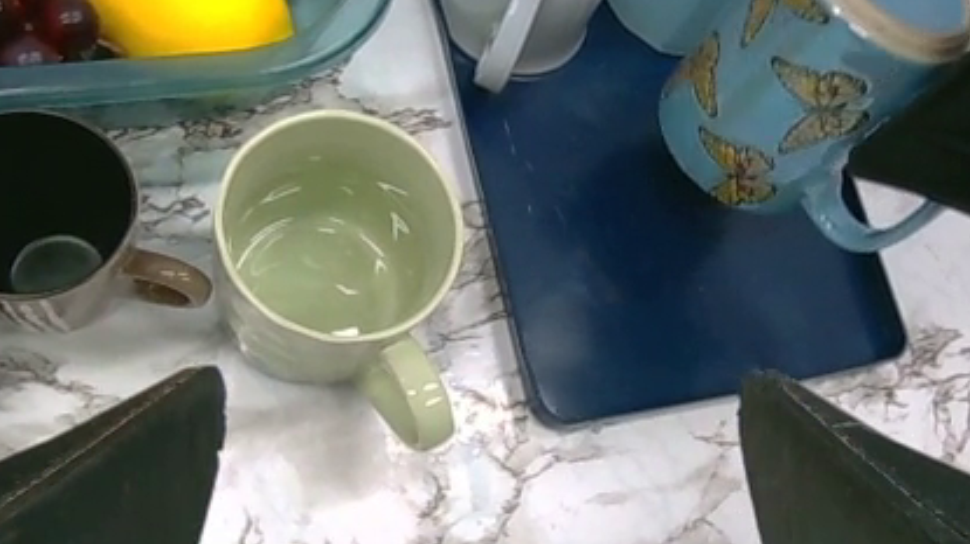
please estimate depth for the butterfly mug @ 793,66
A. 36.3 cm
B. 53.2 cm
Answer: A.
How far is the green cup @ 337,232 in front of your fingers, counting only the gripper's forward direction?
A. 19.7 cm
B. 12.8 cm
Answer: A.
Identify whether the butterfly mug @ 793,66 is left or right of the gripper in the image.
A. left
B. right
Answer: B.
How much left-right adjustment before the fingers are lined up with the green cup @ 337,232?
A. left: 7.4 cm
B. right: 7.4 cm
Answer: A.
